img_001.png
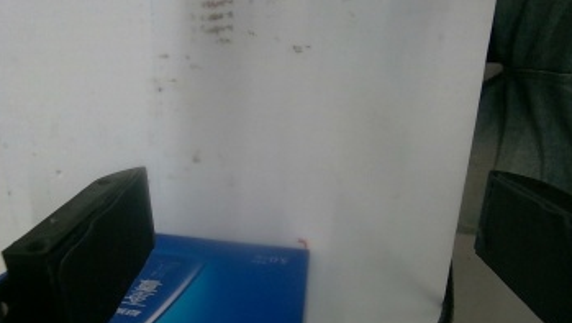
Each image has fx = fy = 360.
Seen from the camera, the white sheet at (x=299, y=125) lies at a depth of 33.6 cm.
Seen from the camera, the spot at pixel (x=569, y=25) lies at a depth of 38.7 cm.
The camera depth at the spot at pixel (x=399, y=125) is 32.7 cm.
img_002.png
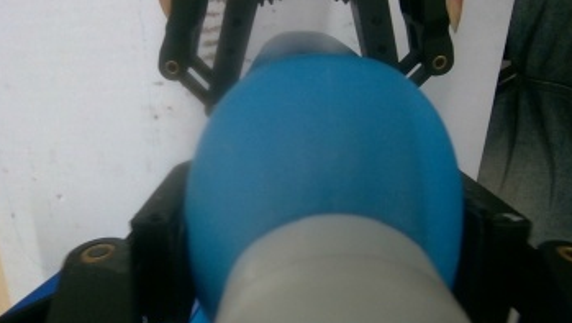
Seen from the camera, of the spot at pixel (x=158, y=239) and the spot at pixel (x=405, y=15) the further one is the spot at pixel (x=405, y=15).
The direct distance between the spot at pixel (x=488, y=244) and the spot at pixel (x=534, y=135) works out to 42.2 cm.
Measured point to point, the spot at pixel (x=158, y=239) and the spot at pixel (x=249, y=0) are 8.1 cm apart.
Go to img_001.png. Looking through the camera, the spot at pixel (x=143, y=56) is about 33.5 cm away.
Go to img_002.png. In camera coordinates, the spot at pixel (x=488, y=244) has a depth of 7.3 cm.
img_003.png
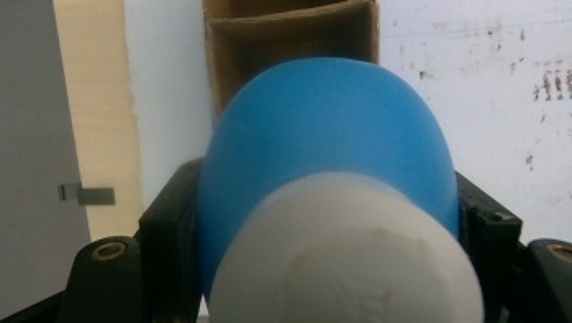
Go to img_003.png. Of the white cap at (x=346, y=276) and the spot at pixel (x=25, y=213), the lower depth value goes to the white cap at (x=346, y=276).
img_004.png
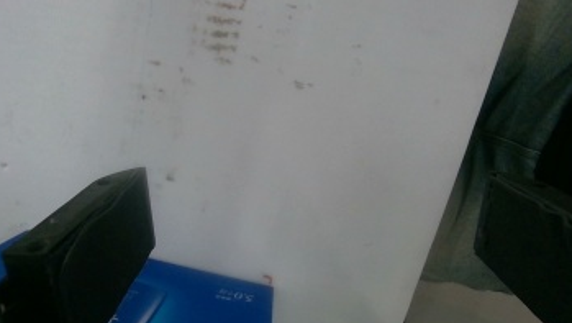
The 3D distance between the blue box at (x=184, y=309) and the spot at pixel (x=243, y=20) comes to 24.3 cm.
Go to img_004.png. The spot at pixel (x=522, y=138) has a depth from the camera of 43.3 cm.
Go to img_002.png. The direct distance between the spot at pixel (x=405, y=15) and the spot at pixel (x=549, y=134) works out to 37.5 cm.
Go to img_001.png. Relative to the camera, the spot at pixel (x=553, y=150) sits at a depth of 41.2 cm.
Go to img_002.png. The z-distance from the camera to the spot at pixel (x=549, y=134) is 40.3 cm.
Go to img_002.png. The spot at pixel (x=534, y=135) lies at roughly 41.3 cm from the camera.
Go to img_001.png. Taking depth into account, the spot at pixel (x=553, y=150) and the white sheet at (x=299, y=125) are 30.4 cm apart.
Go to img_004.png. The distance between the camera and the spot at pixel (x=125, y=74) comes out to 30.5 cm.
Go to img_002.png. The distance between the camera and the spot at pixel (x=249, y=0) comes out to 11.4 cm.
